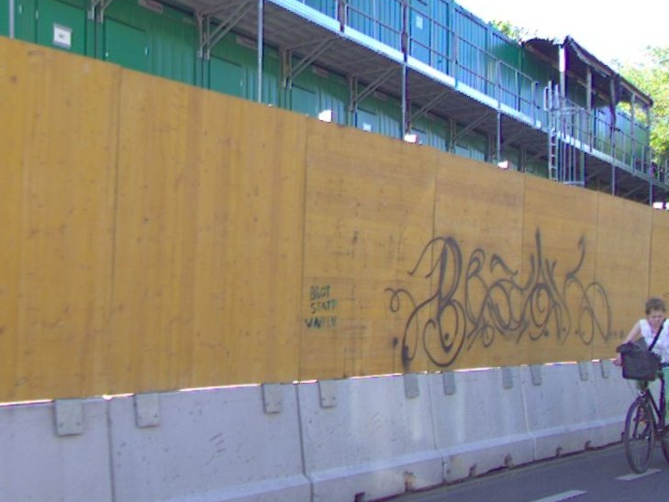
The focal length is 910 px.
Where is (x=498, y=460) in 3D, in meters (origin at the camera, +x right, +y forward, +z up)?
(1.55, 9.52, -1.98)

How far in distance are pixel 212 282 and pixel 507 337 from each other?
183 inches

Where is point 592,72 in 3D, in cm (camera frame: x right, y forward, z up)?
(707, 2892, 488)

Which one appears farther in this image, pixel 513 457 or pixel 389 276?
pixel 513 457

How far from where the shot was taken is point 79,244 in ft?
17.6

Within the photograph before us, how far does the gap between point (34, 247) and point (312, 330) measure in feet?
9.16

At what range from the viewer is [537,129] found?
25938 mm

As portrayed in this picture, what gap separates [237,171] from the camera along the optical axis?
6600 mm

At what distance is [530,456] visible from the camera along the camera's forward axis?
10.2 m

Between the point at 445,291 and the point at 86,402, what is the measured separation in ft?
14.5

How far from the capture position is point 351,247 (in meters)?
7.78

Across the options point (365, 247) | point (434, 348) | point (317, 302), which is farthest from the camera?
point (434, 348)

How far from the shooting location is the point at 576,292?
38.4ft

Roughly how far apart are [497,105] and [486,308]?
13.7 meters

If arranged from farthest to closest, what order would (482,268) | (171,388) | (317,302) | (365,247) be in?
(482,268)
(365,247)
(317,302)
(171,388)

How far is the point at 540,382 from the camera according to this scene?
1078cm

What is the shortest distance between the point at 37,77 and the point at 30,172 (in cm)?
52

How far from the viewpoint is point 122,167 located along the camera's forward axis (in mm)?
5636

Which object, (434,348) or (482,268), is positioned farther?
(482,268)

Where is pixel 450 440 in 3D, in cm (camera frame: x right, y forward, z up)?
(103, 892, -170)

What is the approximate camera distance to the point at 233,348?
6.59 meters

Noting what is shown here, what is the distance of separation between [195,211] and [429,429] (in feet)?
11.5

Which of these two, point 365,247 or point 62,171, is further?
point 365,247
